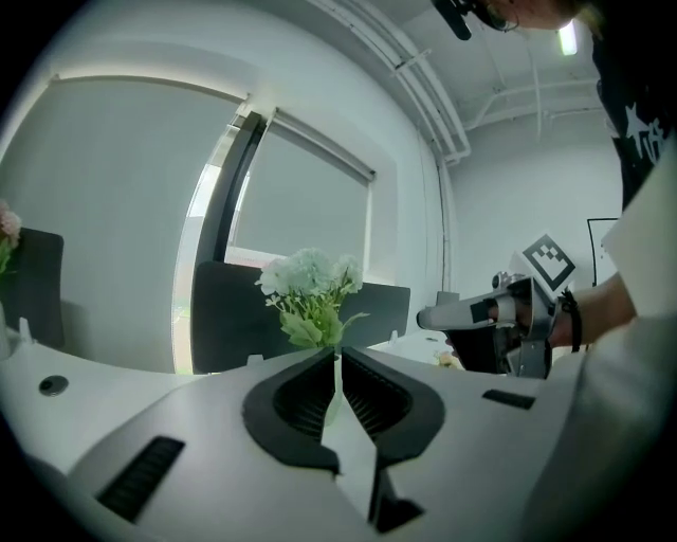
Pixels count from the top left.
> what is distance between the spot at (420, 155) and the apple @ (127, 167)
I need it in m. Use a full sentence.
I don't see the apple anywhere in the frame.
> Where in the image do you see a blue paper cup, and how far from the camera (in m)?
I can't spot any blue paper cup.
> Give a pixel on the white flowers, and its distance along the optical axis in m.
(309, 286), 0.204 metres
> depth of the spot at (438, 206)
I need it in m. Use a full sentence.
The distance between the lens and the spot at (438, 206) is 1.437 metres.
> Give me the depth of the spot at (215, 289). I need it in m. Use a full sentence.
From the look of it, the spot at (215, 289) is 0.262 metres from the camera.
